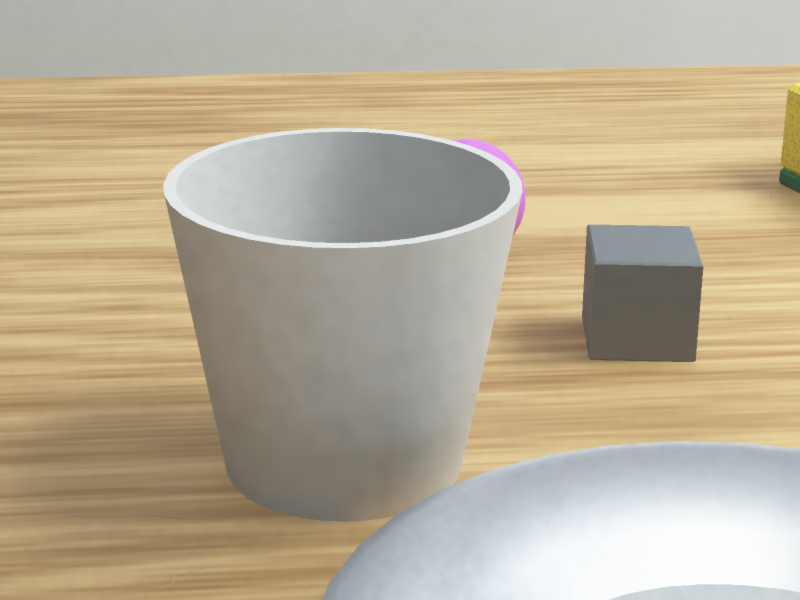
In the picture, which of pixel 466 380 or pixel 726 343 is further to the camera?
pixel 726 343

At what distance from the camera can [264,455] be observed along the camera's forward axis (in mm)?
444

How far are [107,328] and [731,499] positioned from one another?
0.21 meters

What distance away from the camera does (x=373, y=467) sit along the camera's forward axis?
0.44 m

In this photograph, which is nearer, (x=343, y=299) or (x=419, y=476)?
(x=343, y=299)

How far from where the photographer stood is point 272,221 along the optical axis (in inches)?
19.03

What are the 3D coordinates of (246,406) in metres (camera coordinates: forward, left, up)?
(0.439, 0.037, -0.026)

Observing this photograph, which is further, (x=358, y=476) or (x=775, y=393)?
(x=775, y=393)

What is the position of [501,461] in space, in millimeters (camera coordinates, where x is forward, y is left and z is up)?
(478, -27, -43)

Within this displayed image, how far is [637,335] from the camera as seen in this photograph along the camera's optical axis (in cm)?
53.3

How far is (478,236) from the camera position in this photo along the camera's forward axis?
1.379ft

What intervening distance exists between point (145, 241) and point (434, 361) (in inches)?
8.50

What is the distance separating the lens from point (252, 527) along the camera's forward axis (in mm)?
445

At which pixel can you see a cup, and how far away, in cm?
(342, 325), 41.7 cm

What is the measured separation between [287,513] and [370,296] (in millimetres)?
69

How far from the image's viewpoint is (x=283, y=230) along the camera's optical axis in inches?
19.11

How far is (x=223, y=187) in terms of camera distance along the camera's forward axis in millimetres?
471

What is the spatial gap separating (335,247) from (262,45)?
20.47 inches
